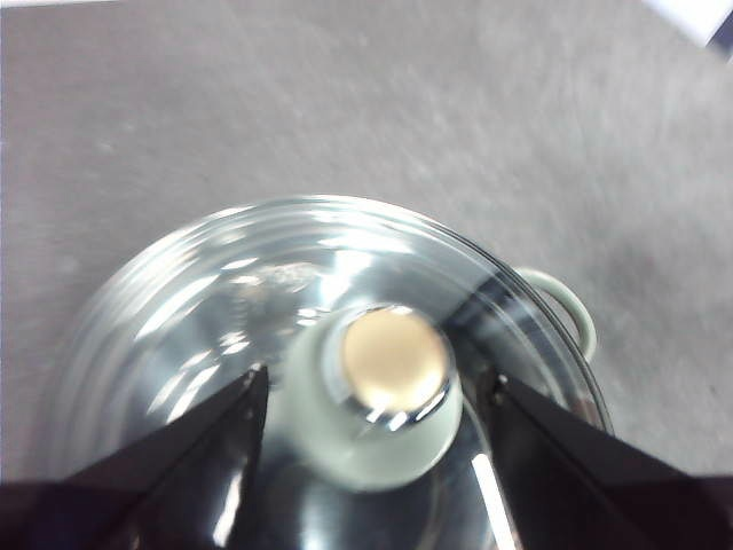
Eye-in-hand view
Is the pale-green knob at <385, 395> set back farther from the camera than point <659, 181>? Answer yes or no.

No

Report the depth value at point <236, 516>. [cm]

Around 7.6 centimeters

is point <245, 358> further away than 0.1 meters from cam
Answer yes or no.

Yes

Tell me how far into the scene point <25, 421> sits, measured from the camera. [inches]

Around 12.8 inches

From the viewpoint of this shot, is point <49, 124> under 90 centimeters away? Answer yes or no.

Yes

